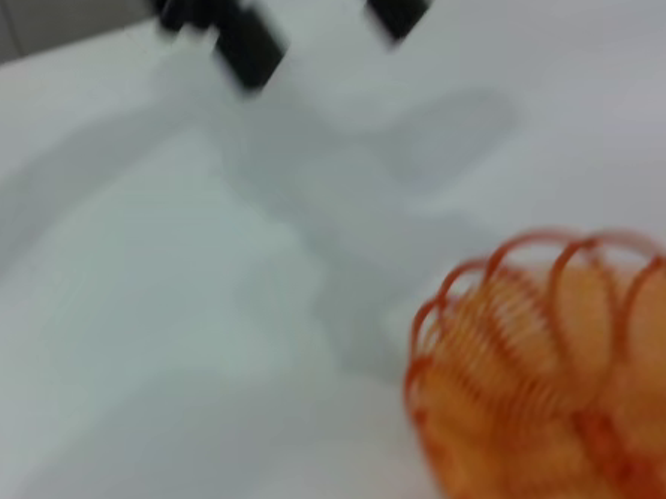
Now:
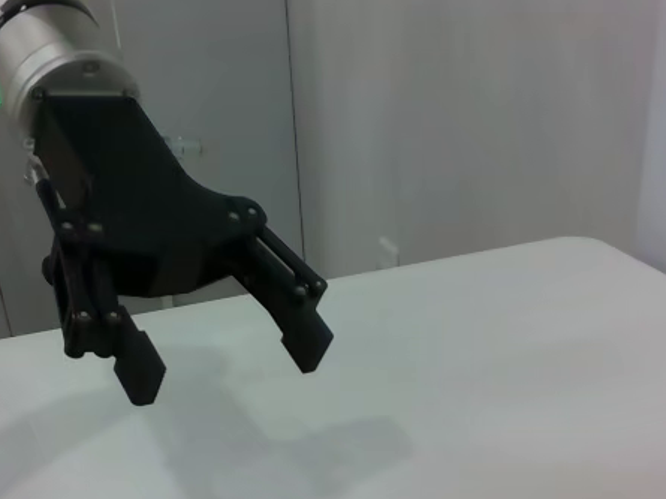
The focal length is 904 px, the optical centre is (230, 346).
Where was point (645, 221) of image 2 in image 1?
out of view
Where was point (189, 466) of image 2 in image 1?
[205, 205]
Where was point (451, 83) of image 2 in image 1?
out of view
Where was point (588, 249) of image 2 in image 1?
out of view
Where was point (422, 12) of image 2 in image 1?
out of view
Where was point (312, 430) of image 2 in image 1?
[340, 152]
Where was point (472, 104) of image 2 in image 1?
out of view
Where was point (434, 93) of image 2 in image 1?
out of view
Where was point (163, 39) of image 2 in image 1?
out of view
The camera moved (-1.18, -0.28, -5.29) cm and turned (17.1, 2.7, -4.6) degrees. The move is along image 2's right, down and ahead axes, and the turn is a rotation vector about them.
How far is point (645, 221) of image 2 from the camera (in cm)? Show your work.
Same point in image 1: out of view, so can't triangulate
Depth by eye ≈ 77.3 cm
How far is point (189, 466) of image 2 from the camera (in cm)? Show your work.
Same point in image 1: (205, 205)
Lens distortion: small
Without the rotation = (205, 205) rotated by (-17.1, -2.7, 4.6) degrees = (163, 473)
Shift in x = 163 − 189 = -26 px
Pixels from centre = 163 − 230 = -67 px
Depth = (focal length × move right − pixels from centre × move ahead) / shift = (904 × (-1.18) − (-67) × (-5.29)) / (-26) = (-1066.72 − 354.43) / (-26) = -1421.15 / (-26) = 54.7 cm
